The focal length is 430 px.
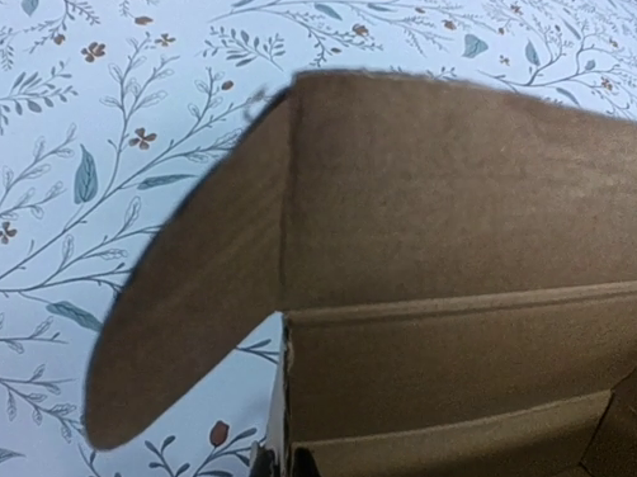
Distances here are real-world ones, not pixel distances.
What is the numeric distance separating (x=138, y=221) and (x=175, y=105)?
7.1 centimetres

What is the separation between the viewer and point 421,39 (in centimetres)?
27.9

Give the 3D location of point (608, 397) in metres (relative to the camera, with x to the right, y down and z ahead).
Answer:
(0.145, 0.077, 0.172)

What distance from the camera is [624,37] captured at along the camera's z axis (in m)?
0.371

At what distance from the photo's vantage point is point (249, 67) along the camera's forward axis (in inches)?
9.43

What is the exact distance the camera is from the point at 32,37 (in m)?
0.222

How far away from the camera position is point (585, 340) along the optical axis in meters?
0.134

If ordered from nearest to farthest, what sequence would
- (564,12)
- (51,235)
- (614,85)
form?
(51,235) → (614,85) → (564,12)

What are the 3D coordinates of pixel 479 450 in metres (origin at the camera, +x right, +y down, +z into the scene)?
(0.070, 0.090, 0.162)

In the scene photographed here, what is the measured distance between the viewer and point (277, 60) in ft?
0.806

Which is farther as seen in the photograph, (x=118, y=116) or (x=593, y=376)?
(x=118, y=116)

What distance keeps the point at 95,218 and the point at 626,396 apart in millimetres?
272

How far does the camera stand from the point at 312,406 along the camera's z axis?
127 millimetres

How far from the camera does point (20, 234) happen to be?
179 millimetres

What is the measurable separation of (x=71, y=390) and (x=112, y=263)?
0.062 metres

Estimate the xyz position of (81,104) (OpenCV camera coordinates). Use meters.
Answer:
(-0.132, -0.077, 0.211)

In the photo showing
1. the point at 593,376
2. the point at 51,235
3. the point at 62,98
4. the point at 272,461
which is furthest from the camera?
the point at 62,98

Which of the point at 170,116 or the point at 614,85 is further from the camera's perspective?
the point at 614,85

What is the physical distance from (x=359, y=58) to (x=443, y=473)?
0.775ft

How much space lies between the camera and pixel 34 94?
20.8 centimetres

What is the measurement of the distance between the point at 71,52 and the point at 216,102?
10.5 centimetres

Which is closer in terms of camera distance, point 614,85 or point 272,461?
point 272,461

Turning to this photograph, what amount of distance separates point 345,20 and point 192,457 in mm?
275
